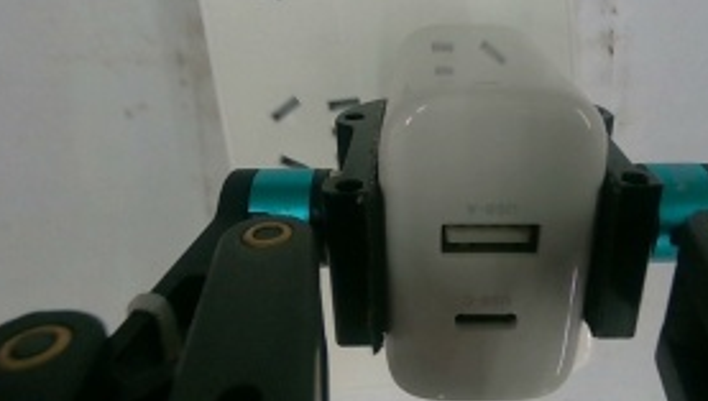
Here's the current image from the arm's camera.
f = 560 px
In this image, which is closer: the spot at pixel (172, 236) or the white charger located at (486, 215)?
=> The white charger located at (486, 215)
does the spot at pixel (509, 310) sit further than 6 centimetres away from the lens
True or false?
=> True
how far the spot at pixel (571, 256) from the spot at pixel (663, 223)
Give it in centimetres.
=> 1.6 centimetres
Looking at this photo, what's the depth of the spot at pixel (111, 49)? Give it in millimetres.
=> 168 millimetres
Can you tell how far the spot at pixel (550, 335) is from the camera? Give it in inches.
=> 3.7 inches
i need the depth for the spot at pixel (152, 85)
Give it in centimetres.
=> 16.9 centimetres
